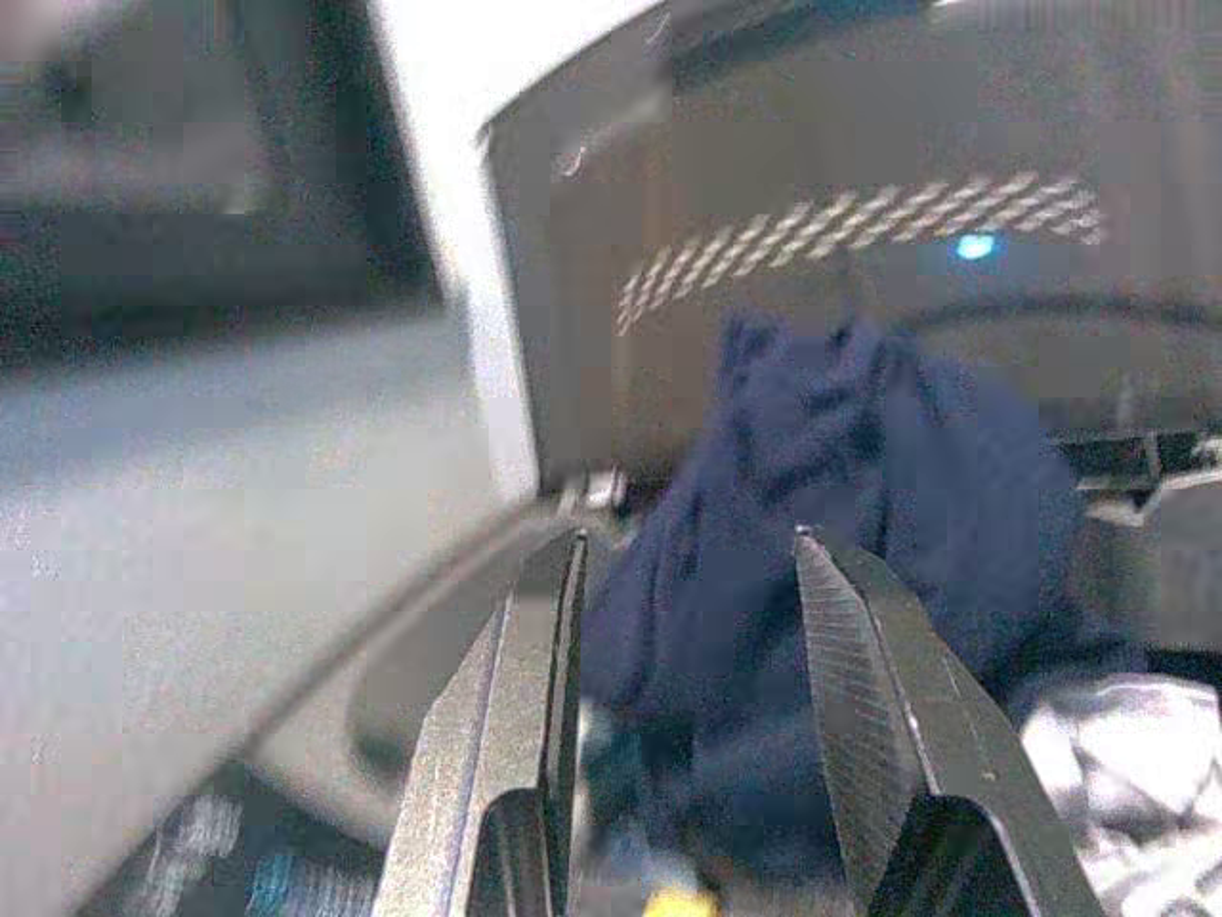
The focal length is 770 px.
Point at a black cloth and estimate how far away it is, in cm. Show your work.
Location: (863, 438)
Edges: (602, 702), (1039, 428)
Apparent size = √((1039 - 602)² + (702 - 428)²) = 516 px
Real size ≈ 20.9 cm
Depth = focal length · real size / apparent size = 770 · 20.9 / 516 = 31.2 cm
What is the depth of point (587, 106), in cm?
49.1
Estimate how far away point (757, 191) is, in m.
0.453
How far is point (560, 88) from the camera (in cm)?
50.0
